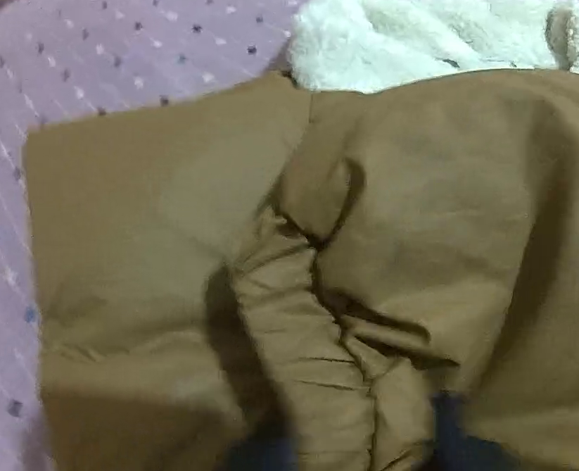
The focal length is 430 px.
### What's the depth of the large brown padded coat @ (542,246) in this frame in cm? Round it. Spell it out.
Eleven centimetres

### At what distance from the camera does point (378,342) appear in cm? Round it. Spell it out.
Twelve centimetres

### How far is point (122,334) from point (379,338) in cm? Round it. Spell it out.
Eight centimetres

